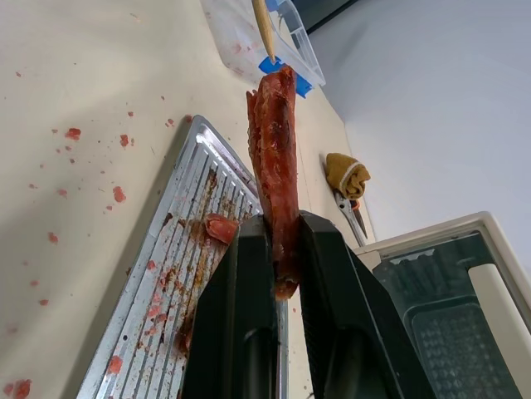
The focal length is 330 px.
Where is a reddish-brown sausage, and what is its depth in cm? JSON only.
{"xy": [279, 150], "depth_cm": 9.1}
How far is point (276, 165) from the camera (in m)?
0.089
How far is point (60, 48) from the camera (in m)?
0.176
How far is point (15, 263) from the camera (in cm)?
12.3
